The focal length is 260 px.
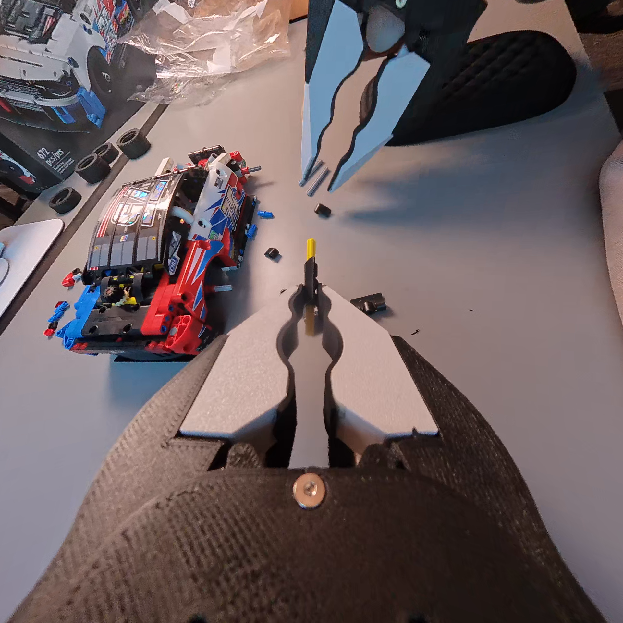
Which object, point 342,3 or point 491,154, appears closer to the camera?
point 342,3

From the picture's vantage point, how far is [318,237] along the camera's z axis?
237mm

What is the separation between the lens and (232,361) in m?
0.084

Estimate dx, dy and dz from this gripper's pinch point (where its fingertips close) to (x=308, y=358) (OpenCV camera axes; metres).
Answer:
(-0.002, 0.048, 0.035)

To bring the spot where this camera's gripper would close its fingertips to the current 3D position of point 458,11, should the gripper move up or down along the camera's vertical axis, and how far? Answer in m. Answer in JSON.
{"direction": "up", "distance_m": 0.152}

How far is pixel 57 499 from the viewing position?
18.9cm

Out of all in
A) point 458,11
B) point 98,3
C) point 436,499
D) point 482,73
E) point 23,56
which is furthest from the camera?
point 98,3

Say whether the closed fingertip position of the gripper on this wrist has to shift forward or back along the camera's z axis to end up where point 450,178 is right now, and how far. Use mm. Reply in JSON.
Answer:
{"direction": "forward", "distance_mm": 74}

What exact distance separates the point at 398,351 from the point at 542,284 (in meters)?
0.145

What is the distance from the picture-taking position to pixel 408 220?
0.218 m

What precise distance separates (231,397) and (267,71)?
1.812 feet

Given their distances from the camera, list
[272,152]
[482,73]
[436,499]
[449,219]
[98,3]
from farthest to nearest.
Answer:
[98,3] > [272,152] > [482,73] > [449,219] > [436,499]

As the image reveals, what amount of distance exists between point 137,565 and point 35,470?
0.264 metres

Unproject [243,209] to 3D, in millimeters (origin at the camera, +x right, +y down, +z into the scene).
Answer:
(-70, -106, 271)

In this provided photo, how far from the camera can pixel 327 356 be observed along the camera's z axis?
184mm

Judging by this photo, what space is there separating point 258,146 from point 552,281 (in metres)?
0.337

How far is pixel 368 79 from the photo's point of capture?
13.13 inches

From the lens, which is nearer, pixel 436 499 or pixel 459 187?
pixel 436 499

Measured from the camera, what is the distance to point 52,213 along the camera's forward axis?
1.336ft

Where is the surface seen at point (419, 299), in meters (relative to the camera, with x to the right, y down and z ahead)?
(0.076, -0.009, 0.185)

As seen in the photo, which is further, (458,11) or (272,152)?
(272,152)

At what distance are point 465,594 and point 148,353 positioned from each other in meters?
0.212

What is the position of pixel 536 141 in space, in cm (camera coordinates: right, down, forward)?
(18.8, -14.2, 21.8)

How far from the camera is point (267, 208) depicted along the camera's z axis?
10.81 inches

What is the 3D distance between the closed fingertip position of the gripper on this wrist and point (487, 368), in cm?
11.4

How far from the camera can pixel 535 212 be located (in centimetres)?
19.0

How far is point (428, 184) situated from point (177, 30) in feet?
1.636
